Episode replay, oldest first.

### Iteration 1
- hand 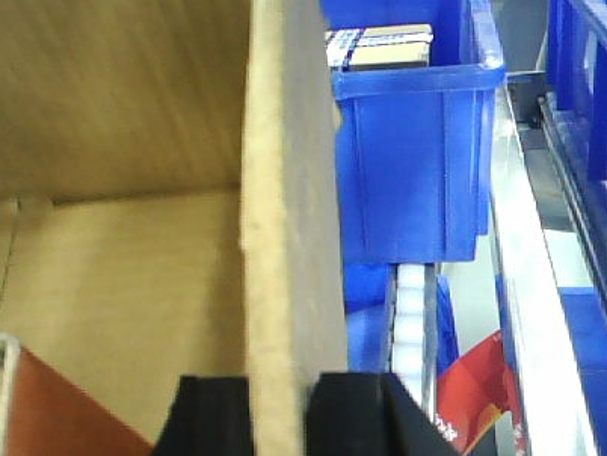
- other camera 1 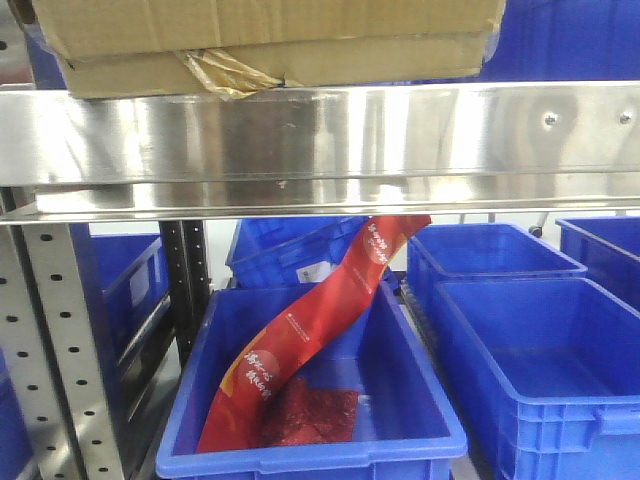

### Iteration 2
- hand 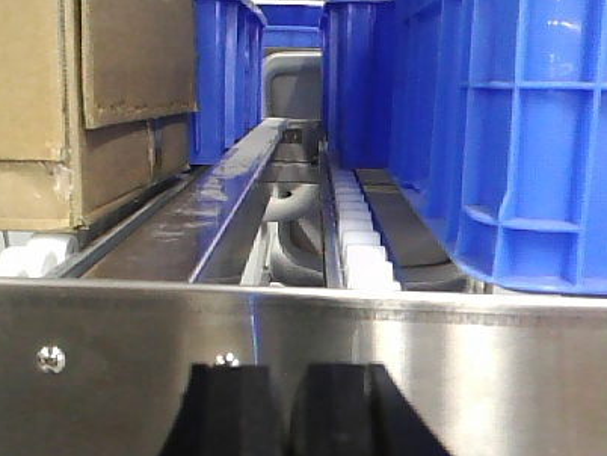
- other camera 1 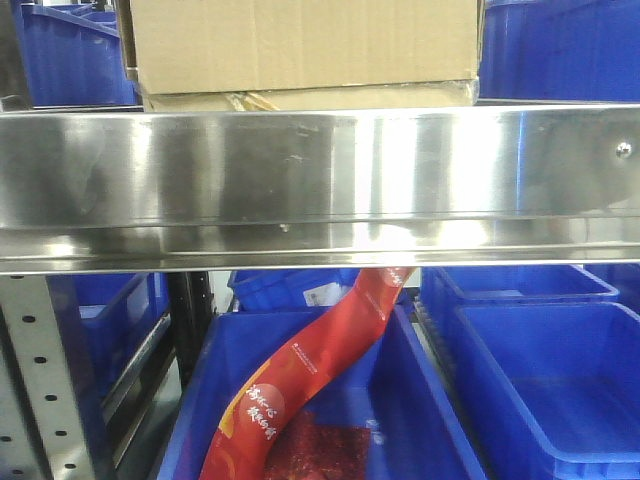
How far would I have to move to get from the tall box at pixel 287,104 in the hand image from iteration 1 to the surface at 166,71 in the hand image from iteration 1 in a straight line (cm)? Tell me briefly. Roughly 17.1 cm in a straight line.
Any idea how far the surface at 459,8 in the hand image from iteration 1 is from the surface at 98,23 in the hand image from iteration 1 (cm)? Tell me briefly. Around 67.1 cm.
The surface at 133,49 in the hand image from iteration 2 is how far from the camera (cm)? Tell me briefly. It's roughly 46.6 cm from the lens.
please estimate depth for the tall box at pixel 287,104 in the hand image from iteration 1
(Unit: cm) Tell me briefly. It's about 11.2 cm away.
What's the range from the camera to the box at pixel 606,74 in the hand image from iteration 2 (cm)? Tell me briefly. That's 28.9 cm.
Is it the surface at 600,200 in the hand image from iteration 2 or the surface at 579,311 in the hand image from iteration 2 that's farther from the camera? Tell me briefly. Farther: the surface at 600,200 in the hand image from iteration 2
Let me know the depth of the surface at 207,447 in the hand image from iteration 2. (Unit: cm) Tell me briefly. 9.0 cm from the camera.
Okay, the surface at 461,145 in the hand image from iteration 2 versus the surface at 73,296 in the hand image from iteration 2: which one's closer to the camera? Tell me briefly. The surface at 73,296 in the hand image from iteration 2.
